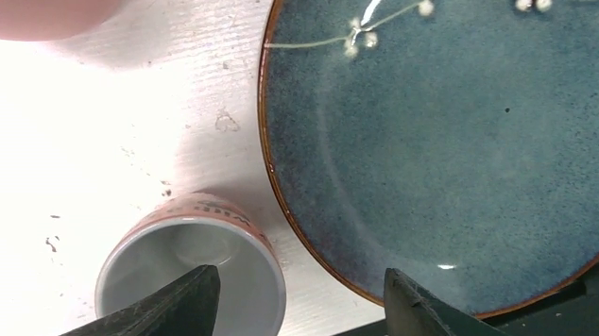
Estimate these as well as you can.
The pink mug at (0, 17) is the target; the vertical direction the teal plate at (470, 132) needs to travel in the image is up.
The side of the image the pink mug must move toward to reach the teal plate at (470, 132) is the right.
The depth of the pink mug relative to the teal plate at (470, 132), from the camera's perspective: closer.
